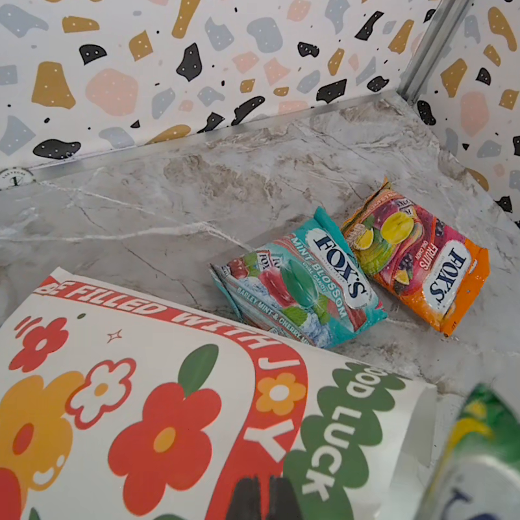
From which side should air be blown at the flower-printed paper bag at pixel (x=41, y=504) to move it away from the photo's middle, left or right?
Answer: right
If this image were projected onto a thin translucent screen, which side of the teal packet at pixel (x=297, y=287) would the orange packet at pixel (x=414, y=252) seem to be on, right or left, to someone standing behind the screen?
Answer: left
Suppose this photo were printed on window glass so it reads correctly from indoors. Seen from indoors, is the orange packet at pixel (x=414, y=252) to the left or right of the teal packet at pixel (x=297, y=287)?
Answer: right
